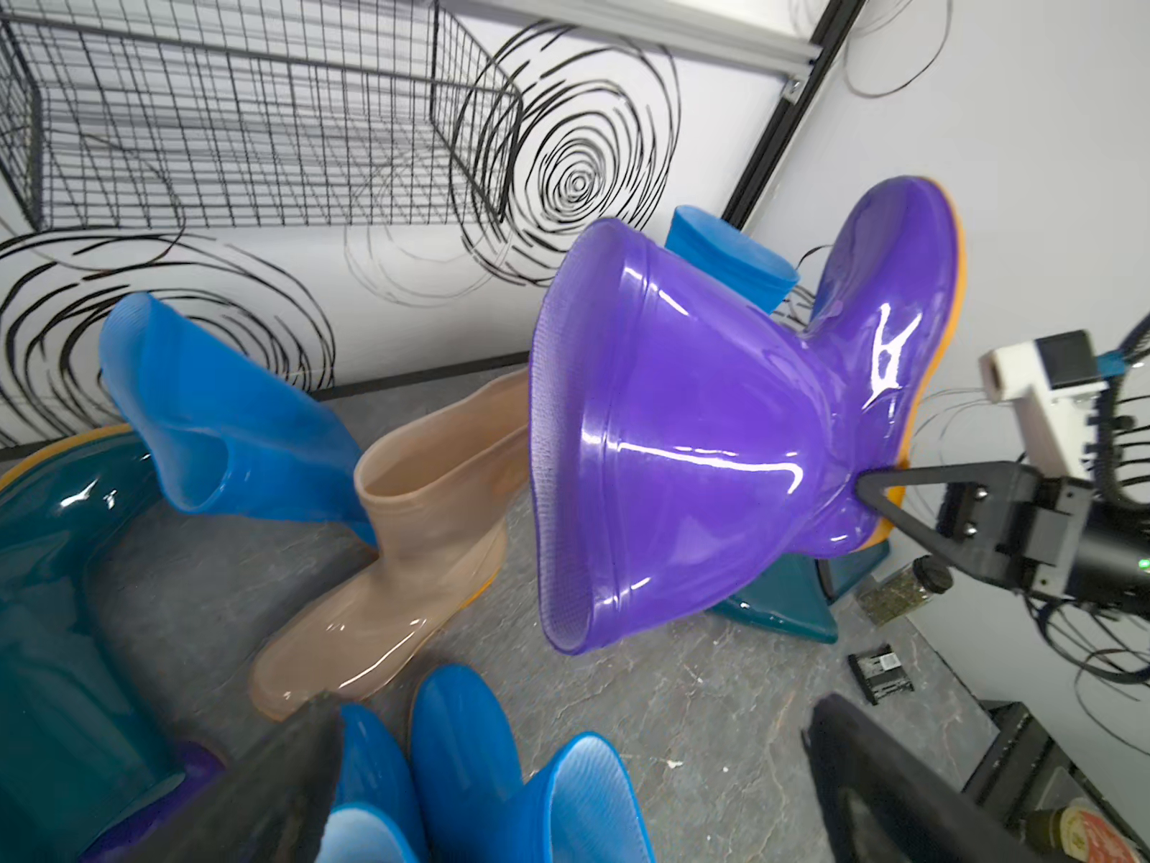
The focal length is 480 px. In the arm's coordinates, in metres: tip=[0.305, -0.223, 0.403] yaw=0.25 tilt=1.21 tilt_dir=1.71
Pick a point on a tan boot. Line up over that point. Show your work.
Tan boot: at (417, 539)
Where the gripper would land: (434, 849)
Offset right in the image ≈ -0.051 m
Offset up in the image ≈ 0.133 m
Image right, in the arm's axes = (cos(yaw), sin(yaw)) = (cos(0.25), sin(0.25)) = (0.969, 0.247)
Image up, in the arm's axes = (-sin(yaw), cos(yaw)) = (-0.247, 0.969)
Move = offset right * image right + offset up * image up = -0.051 * (0.969, 0.247) + 0.133 * (-0.247, 0.969) = (-0.082, 0.116) m
Target = tip + move = (0.305, -0.223) + (-0.082, 0.116) = (0.223, -0.107) m
Distance to move = sqrt((-0.082)^2 + 0.116^2) = 0.142 m
Lined up already (within 0.02 m)? 0.142 >= 0.02, so no
